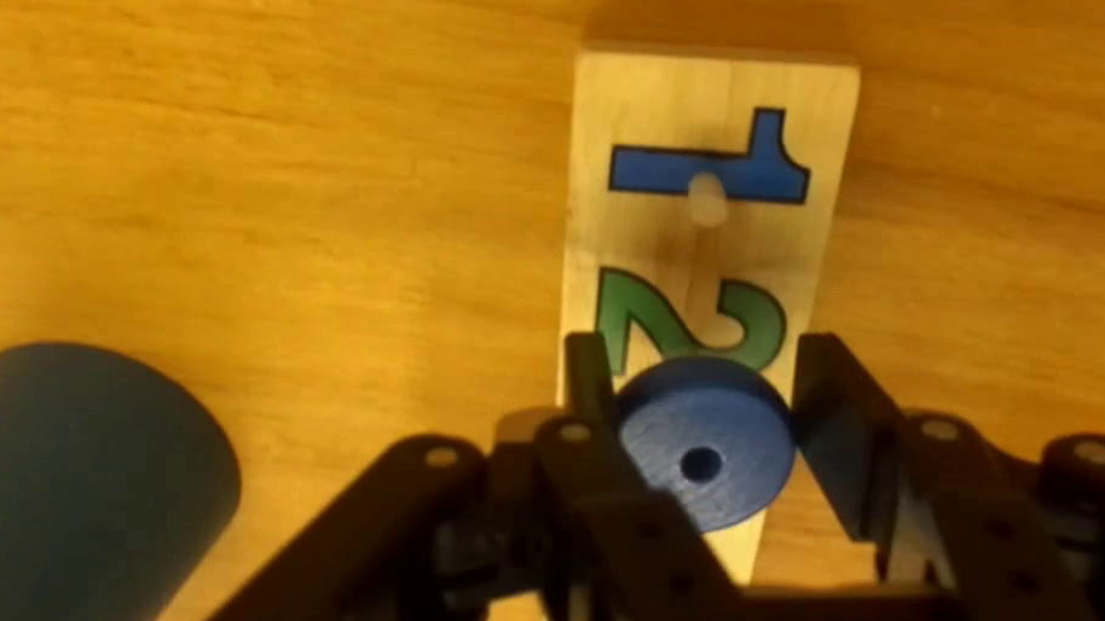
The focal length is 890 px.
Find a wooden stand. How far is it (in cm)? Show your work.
Location: (711, 133)
Endpoints: (568, 213), (828, 228)
Apparent span = sqrt((828 - 568)**2 + (228 - 213)**2) = 260 px
Actual span ~ 5.3 cm
Depth = focal length * actual span / apparent span = 890 * 5.3 / 260 = 18.1 cm
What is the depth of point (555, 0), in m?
0.173
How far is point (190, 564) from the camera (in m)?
0.231
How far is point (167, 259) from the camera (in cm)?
20.9
